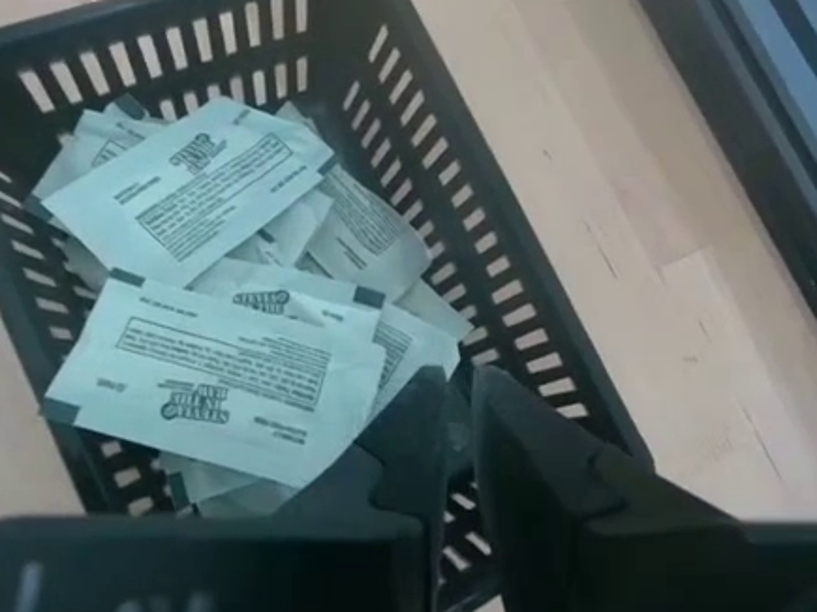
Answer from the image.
<question>If you were aiming the camera, would you swing it right or left to put the black slatted bin seen at (x=265, y=38) dead centre?</question>
<answer>left</answer>
<question>Suppose a hand presses on the camera-view right side of the packet seen at (x=228, y=385) and shoves it sideways; will the packet seen at (x=228, y=385) go away from the gripper or toward the gripper?</question>
<answer>away from the gripper</answer>
